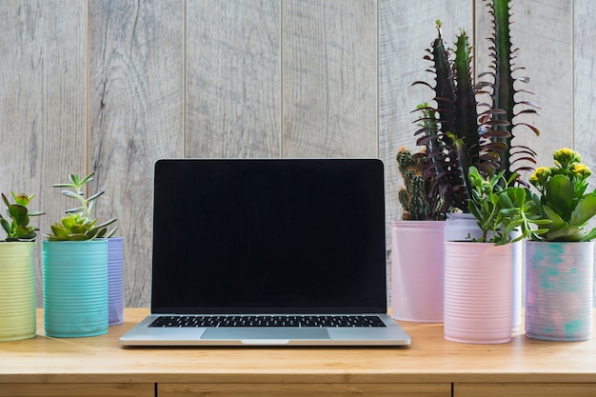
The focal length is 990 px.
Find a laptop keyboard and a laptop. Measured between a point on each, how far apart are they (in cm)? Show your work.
Laptop keyboard: pixel (269, 321), depth ≈ 117.2 cm
Laptop: pixel (268, 253), depth ≈ 122.8 cm
Offset in the image plane ≈ 7.7 cm
Depth offset = 122.8 - 117.2 = 5.6 cm
Total distance = sqrt(offset in the image plane^2 + depth offset^2) = sqrt(7.7^2 + 5.6^2) = 9.5 cm
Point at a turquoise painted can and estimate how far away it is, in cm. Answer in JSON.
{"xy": [559, 290], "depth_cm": 112.5}
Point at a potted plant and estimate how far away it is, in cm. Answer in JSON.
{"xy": [562, 252], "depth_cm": 112.5}
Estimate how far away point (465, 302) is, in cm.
110.4
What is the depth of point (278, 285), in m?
1.220
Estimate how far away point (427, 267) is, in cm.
123.2
